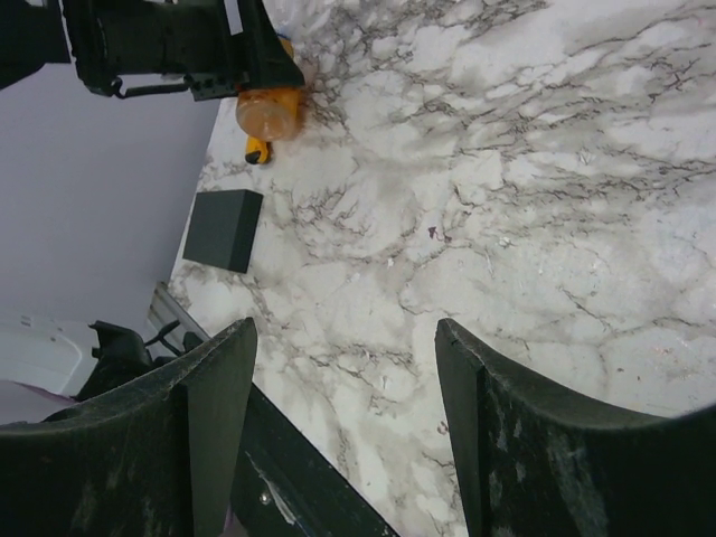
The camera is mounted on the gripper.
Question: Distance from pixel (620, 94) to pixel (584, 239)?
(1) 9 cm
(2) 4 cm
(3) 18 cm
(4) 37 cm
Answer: (1) 9 cm

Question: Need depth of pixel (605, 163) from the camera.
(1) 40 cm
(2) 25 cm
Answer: (2) 25 cm

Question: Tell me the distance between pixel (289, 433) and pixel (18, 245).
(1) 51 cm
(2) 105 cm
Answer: (1) 51 cm

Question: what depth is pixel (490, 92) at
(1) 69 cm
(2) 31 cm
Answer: (2) 31 cm

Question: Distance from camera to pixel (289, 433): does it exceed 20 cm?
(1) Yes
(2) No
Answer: (1) Yes

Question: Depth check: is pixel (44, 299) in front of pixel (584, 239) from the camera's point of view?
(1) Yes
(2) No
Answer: (2) No

